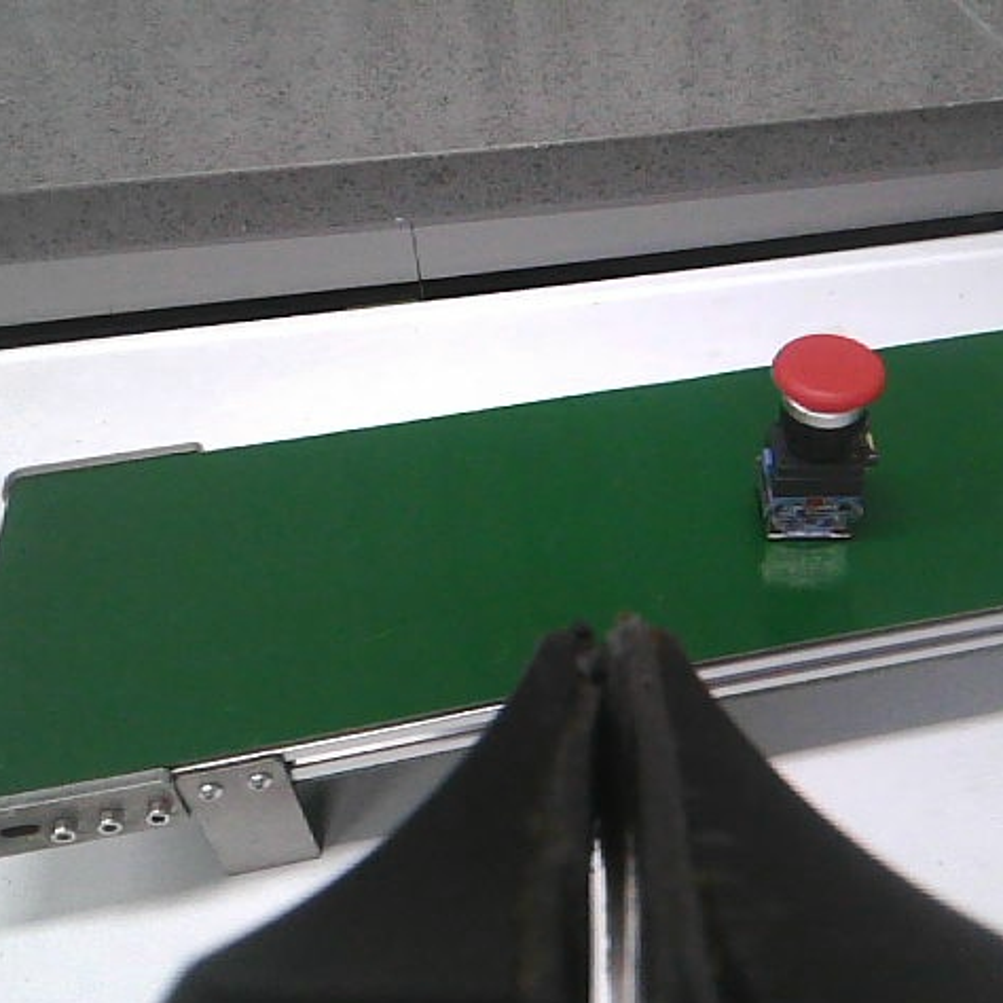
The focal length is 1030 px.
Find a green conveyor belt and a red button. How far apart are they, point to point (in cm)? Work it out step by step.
Green conveyor belt: pixel (189, 608), depth ≈ 37.4 cm
Red button: pixel (824, 371), depth ≈ 35.2 cm
Difference in the image plane ≈ 23.8 cm
Depth difference = 37.4 − 35.2 = 2.2 cm
Distance = √(difference in the image plane² + depth difference²) = √(23.8² + 2.2²) = 23.9 cm
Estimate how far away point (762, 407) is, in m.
0.45
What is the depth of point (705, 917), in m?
0.06
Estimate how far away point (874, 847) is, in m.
0.38
